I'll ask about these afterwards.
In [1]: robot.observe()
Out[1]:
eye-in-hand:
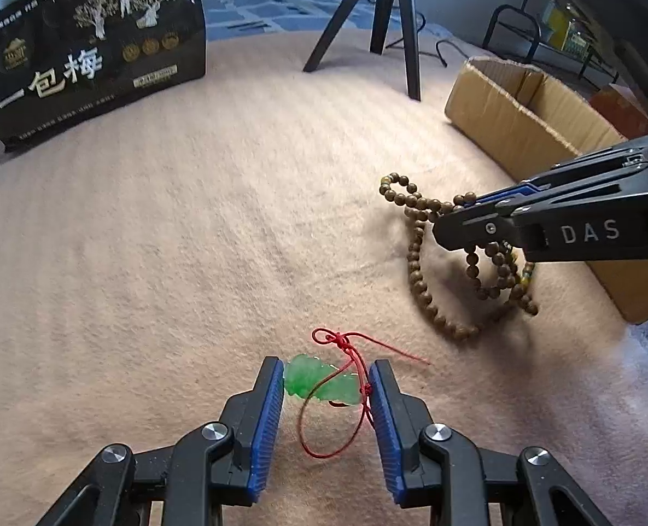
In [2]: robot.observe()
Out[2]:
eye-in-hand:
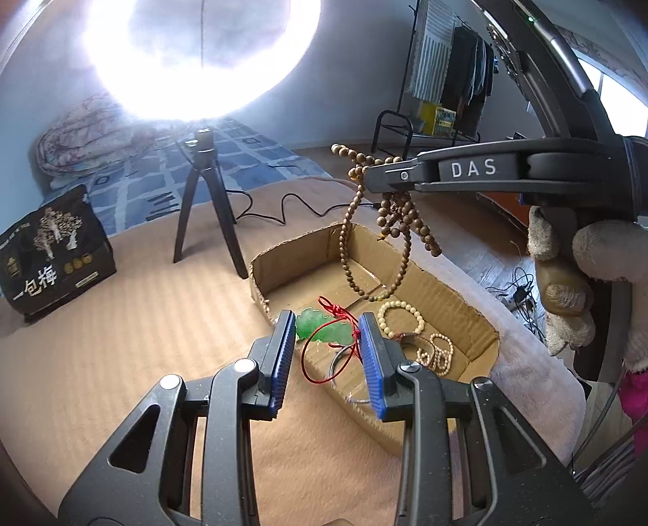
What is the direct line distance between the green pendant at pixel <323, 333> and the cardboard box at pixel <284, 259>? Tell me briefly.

roughly 19.3 cm

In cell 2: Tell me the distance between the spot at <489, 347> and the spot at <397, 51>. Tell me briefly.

Around 234.0 cm.

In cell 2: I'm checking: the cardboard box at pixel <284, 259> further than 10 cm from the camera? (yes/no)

Yes

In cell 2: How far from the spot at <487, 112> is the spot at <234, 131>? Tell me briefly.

Estimated: 271.2 cm.

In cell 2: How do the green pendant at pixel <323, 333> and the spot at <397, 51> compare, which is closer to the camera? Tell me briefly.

Going with the green pendant at pixel <323, 333>.

